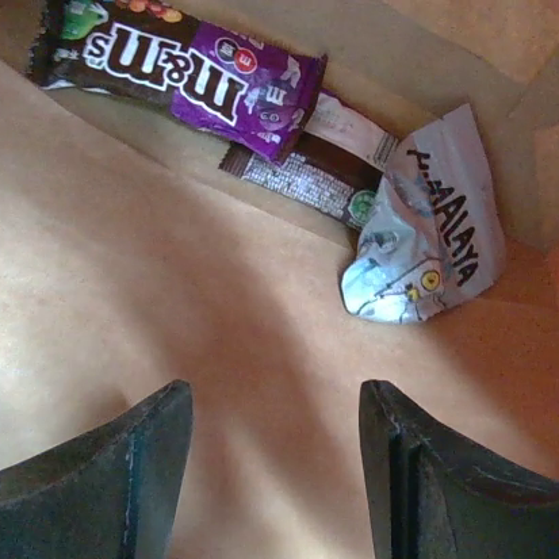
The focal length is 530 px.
### teleop check: sideways distance from claw to the purple packet at (233, 87)? Answer in a sentence.
Taken left-right from the claw, the purple packet at (233, 87) is located 2 centimeters to the left.

### What's the remaining forward stroke to the purple packet at (233, 87)? Answer in a sentence.
To be level with the purple packet at (233, 87), the gripper must still advance 16 centimeters.

